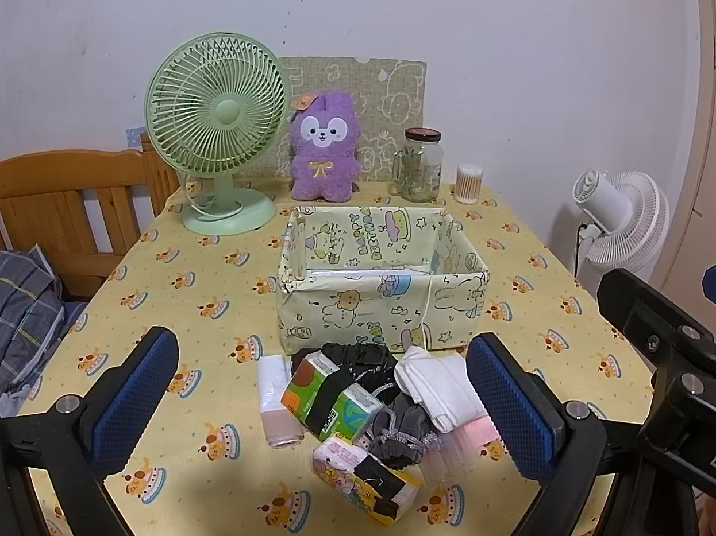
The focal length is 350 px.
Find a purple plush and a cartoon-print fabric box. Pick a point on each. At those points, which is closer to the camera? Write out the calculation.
Purple plush: pixel (324, 129), depth ≈ 67.0 cm
Cartoon-print fabric box: pixel (397, 278), depth ≈ 29.7 cm
Depths: 29.7 < 67.0
Closer: cartoon-print fabric box
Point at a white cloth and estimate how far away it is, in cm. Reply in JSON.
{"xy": [436, 384], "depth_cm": 23.7}
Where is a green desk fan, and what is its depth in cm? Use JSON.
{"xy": [216, 104], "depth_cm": 44.2}
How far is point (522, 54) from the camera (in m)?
0.661
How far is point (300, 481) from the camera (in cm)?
22.2
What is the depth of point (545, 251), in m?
0.518
